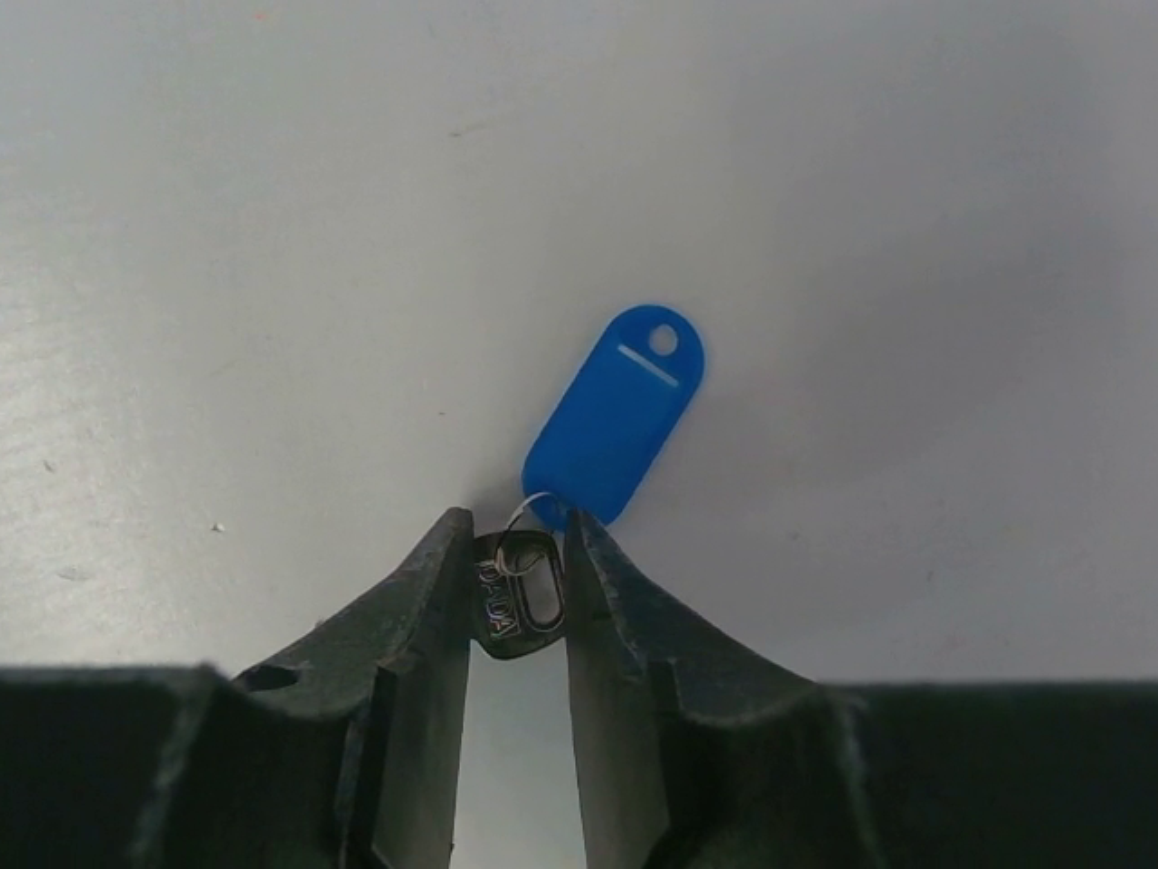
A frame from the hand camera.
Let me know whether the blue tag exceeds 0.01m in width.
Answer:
yes
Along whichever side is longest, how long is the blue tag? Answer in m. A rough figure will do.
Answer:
0.05
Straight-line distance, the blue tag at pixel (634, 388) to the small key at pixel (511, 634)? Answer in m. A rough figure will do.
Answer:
0.05
